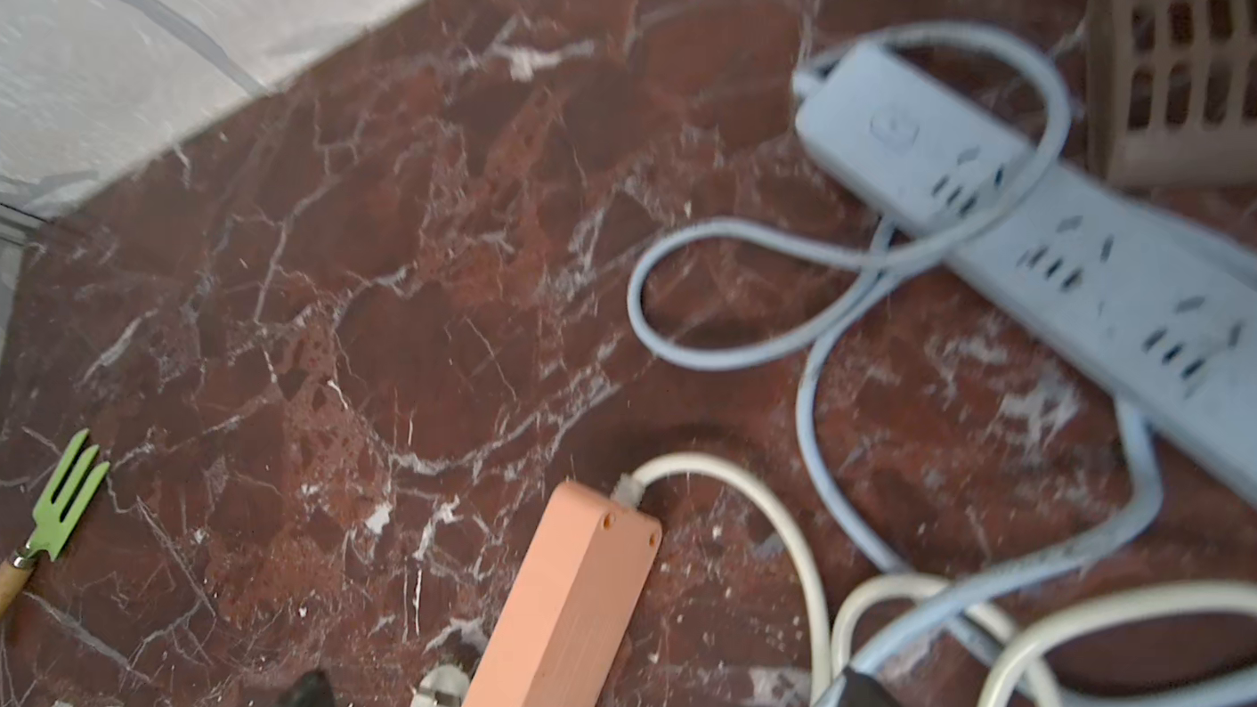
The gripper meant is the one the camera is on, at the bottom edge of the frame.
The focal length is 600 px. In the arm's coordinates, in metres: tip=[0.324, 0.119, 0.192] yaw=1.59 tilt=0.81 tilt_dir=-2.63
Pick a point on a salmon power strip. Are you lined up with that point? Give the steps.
Salmon power strip: pixel (540, 676)
Spot straight below the gripper: (780, 576)
Error right in the image ≈ -0.090 m
Error up in the image ≈ -0.036 m
Image right, in the arm's axes = (cos(yaw), sin(yaw)) = (cos(1.59), sin(1.59)) = (-0.019, 1.000)
Image up, in the arm's axes = (-sin(yaw), cos(yaw)) = (-1.000, -0.019)
Move = error right × image right + error up × image up = -0.090 × (-0.019, 1.000) + (-0.036) × (-1.000, -0.019) = (0.038, -0.089) m
Goal = tip + move = (0.324, 0.119) + (0.038, -0.089) = (0.362, 0.030) m
Length of the move = √(0.038² + (-0.089)²) = 0.097 m
Lined up (within 0.02 m)? 0.097 ≥ 0.02, so no
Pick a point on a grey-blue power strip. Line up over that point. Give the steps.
Grey-blue power strip: pixel (1133, 296)
Spot straight below the gripper: (780, 576)
Error right in the image ≈ 0.129 m
Error up in the image ≈ 0.095 m
Image right, in the arm's axes = (cos(yaw), sin(yaw)) = (cos(1.59), sin(1.59)) = (-0.019, 1.000)
Image up, in the arm's axes = (-sin(yaw), cos(yaw)) = (-1.000, -0.019)
Move = error right × image right + error up × image up = 0.129 × (-0.019, 1.000) + 0.095 × (-1.000, -0.019) = (-0.097, 0.127) m
Goal = tip + move = (0.324, 0.119) + (-0.097, 0.127) = (0.227, 0.246) m
Length of the move = √((-0.097)² + 0.127²) = 0.160 m
Already lined up (within 0.02 m)? 0.160 ≥ 0.02, so no
